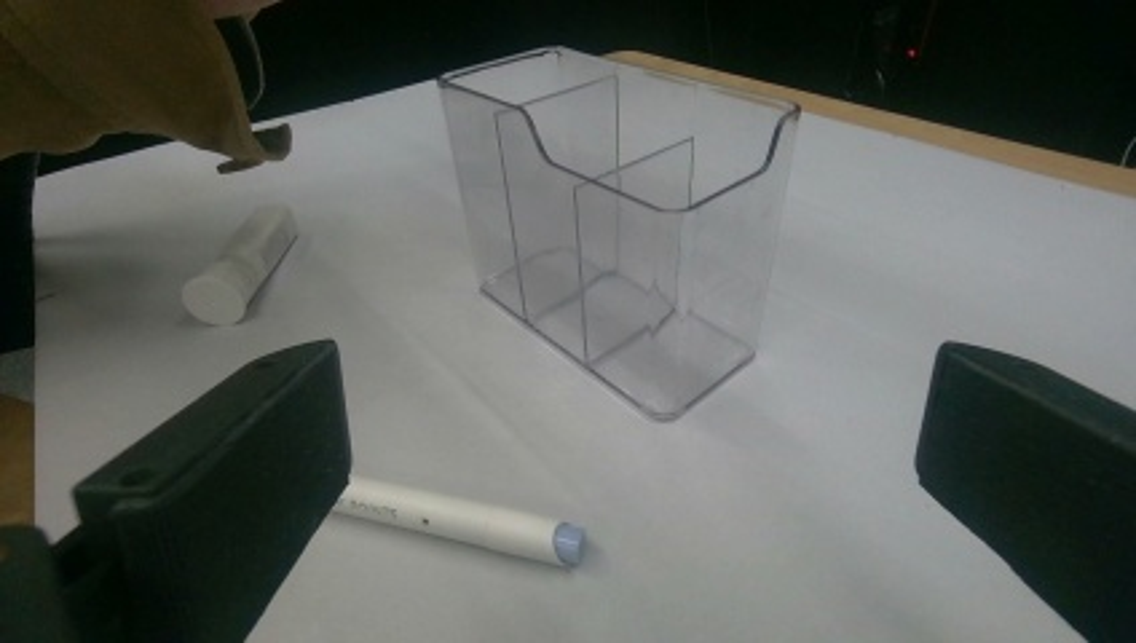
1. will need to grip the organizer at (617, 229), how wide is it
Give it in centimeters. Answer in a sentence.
The organizer at (617, 229) is approximately 12.9 centimeters in width.
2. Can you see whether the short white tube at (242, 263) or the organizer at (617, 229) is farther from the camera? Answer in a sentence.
Out of the short white tube at (242, 263) and the organizer at (617, 229), the one further from the camera is the short white tube.
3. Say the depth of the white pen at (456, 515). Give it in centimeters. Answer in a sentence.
The depth of the white pen at (456, 515) is 17.6 centimeters.
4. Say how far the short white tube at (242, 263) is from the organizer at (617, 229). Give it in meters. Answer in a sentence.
The vector from the short white tube at (242, 263) to the organizer at (617, 229) has a length of 0.204 meters.
